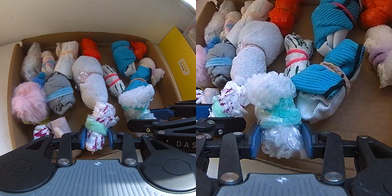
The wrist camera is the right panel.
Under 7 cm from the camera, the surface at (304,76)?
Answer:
no
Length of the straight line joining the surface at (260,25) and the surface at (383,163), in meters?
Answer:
0.192 m
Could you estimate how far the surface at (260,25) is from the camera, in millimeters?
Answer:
196 mm
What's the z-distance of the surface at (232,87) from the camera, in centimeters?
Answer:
18.0 cm
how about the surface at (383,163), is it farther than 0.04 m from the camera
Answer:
yes
